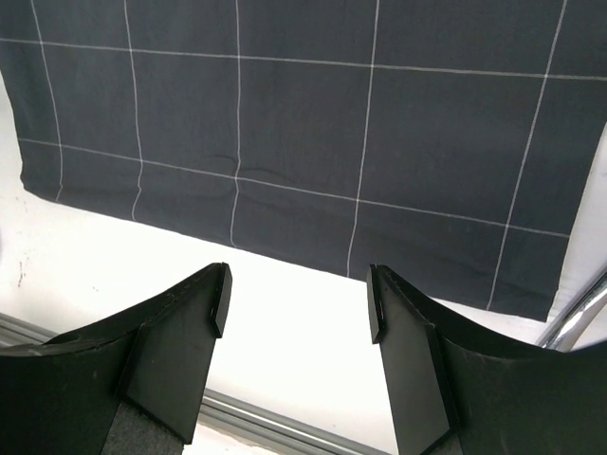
<question>What depth does the camera see the surface at (x=281, y=172) at? Answer in a sentence.</question>
<answer>From the lens, the surface at (x=281, y=172) is about 28.1 cm away.</answer>
<question>Depth reading at the surface at (x=432, y=354)? Answer in a sentence.</question>
<answer>In this image, the depth of the surface at (x=432, y=354) is roughly 7.5 cm.</answer>
<question>Checking: how far is the surface at (x=445, y=247) from my camera right now? Answer in a sentence.</question>
<answer>In camera coordinates, the surface at (x=445, y=247) has a depth of 25.4 cm.</answer>
<question>From where this photo was taken, how far away is the surface at (x=579, y=271)? Answer in a sentence.</question>
<answer>The image puts the surface at (x=579, y=271) at a depth of 23.4 cm.</answer>
<question>Depth estimate for the surface at (x=344, y=158), please. Answer in a sentence.</question>
<answer>Seen from the camera, the surface at (x=344, y=158) lies at a depth of 26.2 cm.</answer>
<question>Is the surface at (x=49, y=177) at a shallower depth than the surface at (x=398, y=235)? (yes/no)</question>
<answer>No</answer>
